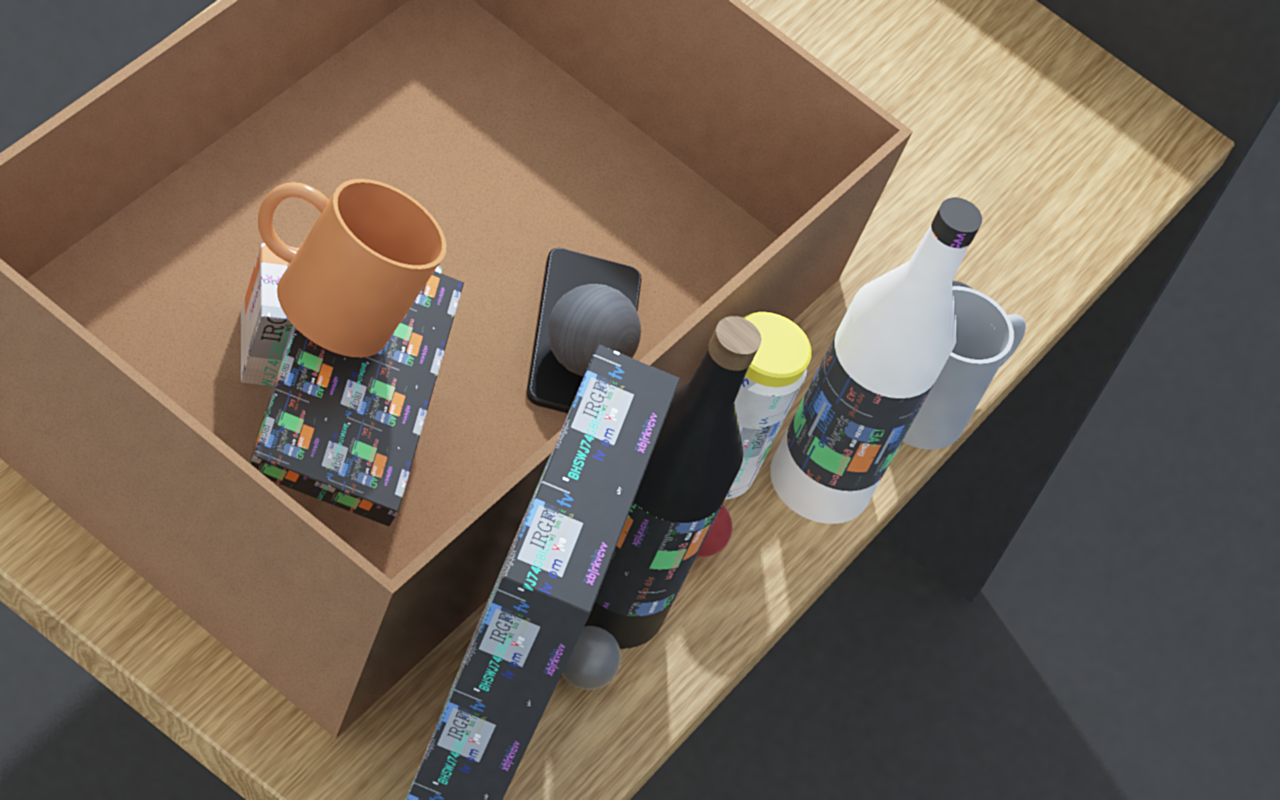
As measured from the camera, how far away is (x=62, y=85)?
3.555 metres

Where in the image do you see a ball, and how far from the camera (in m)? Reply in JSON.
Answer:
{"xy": [593, 659], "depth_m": 2.439}

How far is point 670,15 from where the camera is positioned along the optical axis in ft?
8.897

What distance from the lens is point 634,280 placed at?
105.97 inches

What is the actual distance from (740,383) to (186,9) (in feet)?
4.888

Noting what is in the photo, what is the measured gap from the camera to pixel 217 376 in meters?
2.542

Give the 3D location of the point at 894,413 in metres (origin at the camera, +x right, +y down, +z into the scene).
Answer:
(0.175, 0.009, 2.518)

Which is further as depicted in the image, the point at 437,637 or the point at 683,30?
the point at 683,30

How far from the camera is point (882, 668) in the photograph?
339.7cm

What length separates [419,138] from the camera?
8.956 feet

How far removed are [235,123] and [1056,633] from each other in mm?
1138

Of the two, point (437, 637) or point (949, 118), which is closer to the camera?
point (437, 637)

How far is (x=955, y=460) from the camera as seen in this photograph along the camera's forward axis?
3.377 meters

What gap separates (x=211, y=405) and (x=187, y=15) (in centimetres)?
120.6

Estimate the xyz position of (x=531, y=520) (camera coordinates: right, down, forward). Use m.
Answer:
(-0.063, 0.070, 2.141)

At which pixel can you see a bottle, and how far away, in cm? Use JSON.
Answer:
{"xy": [678, 491], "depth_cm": 235.9}

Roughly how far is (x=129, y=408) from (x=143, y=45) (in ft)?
4.417

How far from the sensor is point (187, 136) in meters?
2.621

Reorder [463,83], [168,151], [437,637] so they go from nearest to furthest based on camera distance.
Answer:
[437,637], [168,151], [463,83]
